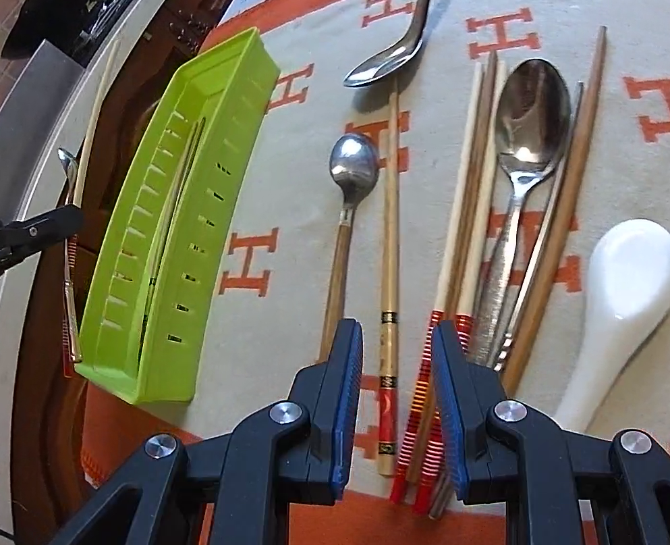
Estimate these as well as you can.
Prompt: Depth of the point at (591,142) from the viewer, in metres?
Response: Looks like 0.167 metres.

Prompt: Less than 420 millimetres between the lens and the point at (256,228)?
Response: Yes

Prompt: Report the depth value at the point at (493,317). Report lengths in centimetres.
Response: Close to 17.0 centimetres.

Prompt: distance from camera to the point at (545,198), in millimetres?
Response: That's 174 millimetres.

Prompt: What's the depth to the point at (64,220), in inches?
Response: I'd estimate 8.5 inches.

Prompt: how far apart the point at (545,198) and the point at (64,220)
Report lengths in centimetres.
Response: That's roughly 27.2 centimetres.

